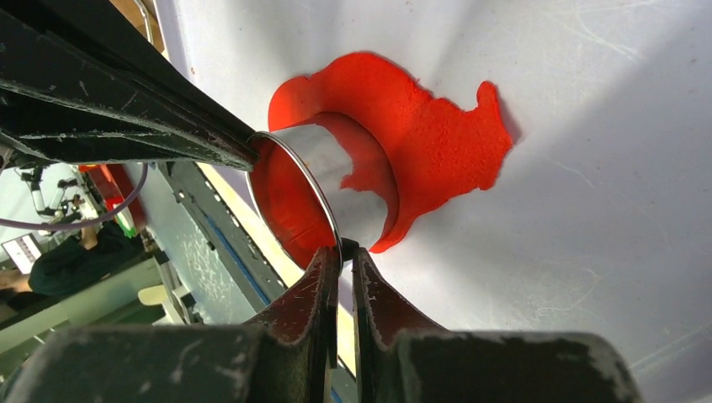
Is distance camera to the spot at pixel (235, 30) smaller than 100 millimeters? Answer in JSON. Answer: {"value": false}
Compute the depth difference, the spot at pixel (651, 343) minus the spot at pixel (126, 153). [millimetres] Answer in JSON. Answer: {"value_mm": -51}
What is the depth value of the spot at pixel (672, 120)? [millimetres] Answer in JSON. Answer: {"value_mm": 77}
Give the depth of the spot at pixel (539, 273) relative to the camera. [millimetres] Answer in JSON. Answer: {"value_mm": 118}
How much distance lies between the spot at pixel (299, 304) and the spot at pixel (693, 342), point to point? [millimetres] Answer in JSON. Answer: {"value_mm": 101}
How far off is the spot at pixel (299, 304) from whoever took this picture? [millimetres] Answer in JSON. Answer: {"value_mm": 87}
